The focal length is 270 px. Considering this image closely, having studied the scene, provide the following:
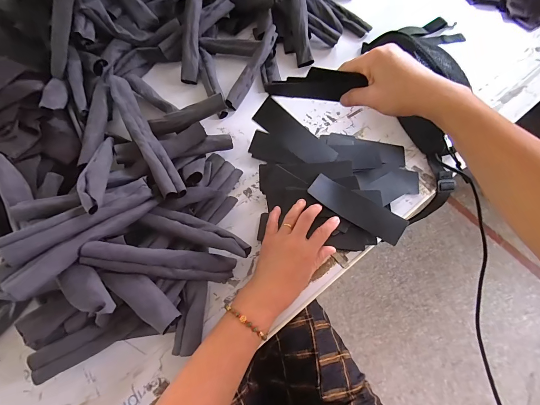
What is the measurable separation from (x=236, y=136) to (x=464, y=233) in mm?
1164

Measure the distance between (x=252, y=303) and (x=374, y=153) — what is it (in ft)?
1.018

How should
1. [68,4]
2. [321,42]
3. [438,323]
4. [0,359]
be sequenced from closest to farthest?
1. [0,359]
2. [68,4]
3. [321,42]
4. [438,323]

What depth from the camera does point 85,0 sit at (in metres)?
0.499

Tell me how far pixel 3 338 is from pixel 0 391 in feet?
0.207

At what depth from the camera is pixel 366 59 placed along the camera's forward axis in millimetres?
311

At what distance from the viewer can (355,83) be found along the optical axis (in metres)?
0.377

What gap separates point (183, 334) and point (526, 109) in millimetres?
708

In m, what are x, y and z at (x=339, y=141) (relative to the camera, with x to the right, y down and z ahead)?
(0.119, -0.104, 0.471)

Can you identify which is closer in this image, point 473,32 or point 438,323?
point 473,32

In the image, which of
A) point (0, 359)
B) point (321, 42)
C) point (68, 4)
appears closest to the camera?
point (0, 359)

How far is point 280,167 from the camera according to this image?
1.433ft

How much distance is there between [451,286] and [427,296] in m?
0.105

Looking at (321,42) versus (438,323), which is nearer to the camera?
(321,42)

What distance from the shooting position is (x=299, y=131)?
17.35 inches

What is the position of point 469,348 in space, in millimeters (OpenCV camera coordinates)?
(739, 539, 1010)

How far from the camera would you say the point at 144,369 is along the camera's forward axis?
0.350 metres

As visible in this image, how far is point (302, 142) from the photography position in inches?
17.49

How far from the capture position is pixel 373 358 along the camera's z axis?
1023 mm

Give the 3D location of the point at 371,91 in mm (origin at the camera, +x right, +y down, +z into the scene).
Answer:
(120, -132, 326)

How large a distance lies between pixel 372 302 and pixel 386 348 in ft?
0.543

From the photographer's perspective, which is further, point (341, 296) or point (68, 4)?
point (341, 296)

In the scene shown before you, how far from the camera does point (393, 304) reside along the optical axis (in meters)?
1.089
